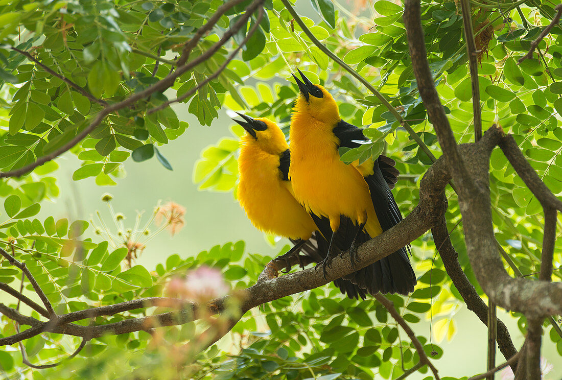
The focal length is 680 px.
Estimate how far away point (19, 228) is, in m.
0.529
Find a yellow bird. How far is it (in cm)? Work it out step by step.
Pixel: (344, 188)
Edges: (294, 75), (395, 291)
Apparent size = sqrt((395 - 294)^2 + (291 - 75)^2) = 238 px
True size ≈ 20.5 cm
Depth = focal length * true size / apparent size = 680 * 20.5 / 238 = 58.6 cm
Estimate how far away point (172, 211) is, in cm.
62.3
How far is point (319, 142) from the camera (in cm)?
58.5
